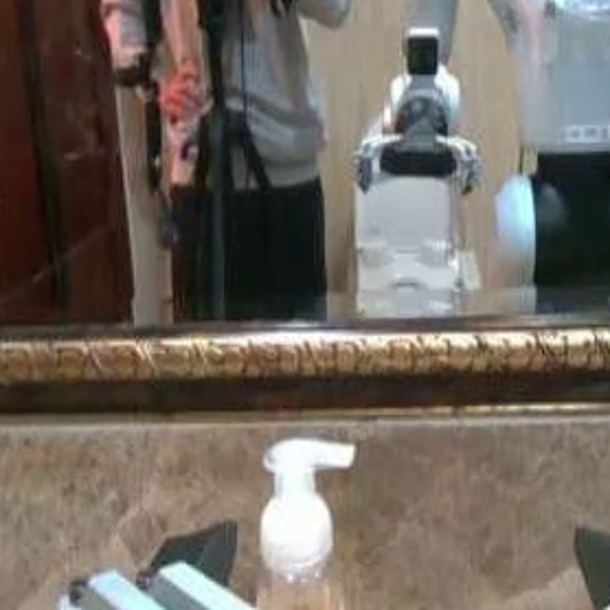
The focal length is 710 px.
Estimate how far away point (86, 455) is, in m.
0.430
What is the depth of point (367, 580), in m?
0.436
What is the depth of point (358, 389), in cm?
41.5
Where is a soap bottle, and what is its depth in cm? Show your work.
Position in the image: (301, 591)
Edge pixels: (262, 528), (332, 532)
Size in the image = √((332 − 262)² + (532 − 528)²) = 70 px
Actual size ≈ 3.3 cm
Distance from the camera = focal length × actual size ÷ size in the image = 710 × 3.3 ÷ 70 = 33.5 cm
